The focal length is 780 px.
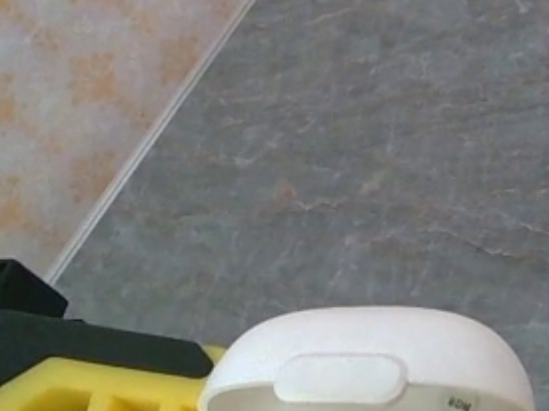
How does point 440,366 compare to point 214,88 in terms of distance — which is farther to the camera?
point 214,88

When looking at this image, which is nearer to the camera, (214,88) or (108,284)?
(108,284)

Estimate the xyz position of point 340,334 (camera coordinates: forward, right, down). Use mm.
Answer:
(101, 9, 16)

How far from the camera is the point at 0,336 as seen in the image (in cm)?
13.3

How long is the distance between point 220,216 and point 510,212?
0.238 m

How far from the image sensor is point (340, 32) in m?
0.647

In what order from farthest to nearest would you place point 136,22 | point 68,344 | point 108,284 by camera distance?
1. point 136,22
2. point 108,284
3. point 68,344

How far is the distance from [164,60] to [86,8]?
9.5cm

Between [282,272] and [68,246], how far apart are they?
0.245 m

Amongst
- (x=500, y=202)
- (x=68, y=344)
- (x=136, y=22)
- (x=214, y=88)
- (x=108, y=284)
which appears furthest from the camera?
(x=136, y=22)

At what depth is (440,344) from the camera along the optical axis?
97 millimetres

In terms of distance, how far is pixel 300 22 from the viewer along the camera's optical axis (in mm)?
687

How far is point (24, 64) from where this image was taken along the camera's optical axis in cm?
71.9

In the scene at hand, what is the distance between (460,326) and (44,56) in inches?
26.89

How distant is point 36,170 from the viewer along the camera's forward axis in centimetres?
75.5

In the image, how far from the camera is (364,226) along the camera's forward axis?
1.746ft

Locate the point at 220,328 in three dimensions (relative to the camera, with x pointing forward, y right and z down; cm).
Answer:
(56.3, -3.5, 8.5)

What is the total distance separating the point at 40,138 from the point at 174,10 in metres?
0.178

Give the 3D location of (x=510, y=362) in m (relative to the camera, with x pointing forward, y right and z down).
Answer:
(0.098, 0.030, 0.020)

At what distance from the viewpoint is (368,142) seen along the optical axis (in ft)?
1.864

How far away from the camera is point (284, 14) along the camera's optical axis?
70.5cm

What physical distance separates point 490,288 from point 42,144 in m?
0.459

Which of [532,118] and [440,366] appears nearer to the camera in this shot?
[440,366]
